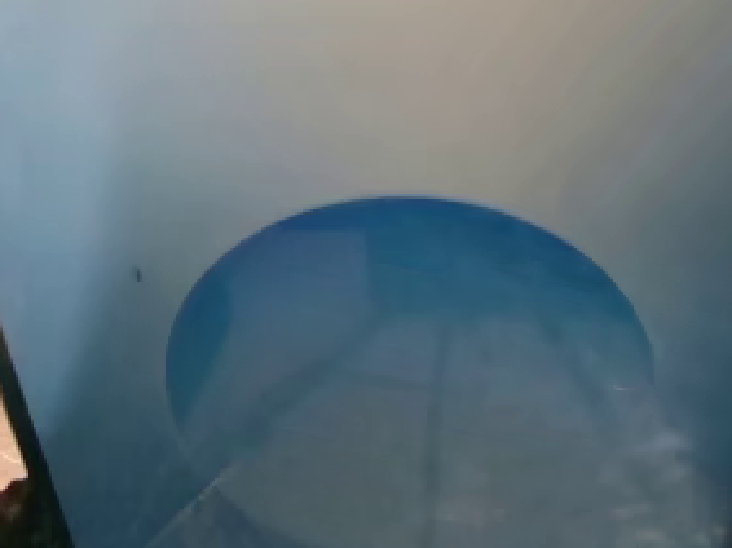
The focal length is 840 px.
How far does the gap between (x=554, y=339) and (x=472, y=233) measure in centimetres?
1.3

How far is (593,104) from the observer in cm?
5.9

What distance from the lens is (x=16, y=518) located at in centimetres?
8.3

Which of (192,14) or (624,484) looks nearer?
(192,14)

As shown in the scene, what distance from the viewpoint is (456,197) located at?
64mm

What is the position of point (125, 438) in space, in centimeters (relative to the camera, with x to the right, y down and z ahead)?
(-2.3, 1.5, 8.2)

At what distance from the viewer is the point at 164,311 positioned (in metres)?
0.073

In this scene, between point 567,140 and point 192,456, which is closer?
point 567,140

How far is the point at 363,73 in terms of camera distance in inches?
2.35

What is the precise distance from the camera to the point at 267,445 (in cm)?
8.1

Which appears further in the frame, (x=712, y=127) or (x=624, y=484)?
(x=624, y=484)

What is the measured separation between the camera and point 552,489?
81mm

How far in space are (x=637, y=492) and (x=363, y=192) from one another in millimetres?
41

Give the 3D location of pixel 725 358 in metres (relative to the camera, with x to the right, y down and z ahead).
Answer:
(0.031, 0.007, 0.071)

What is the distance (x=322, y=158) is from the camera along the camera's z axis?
6.4 centimetres

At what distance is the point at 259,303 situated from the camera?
0.072m

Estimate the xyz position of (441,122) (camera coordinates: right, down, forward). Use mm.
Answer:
(6, -11, 61)

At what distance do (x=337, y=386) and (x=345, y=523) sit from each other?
1.8cm

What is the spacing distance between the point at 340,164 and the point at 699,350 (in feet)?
0.114

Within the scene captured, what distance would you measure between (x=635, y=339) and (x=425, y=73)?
3.0 centimetres
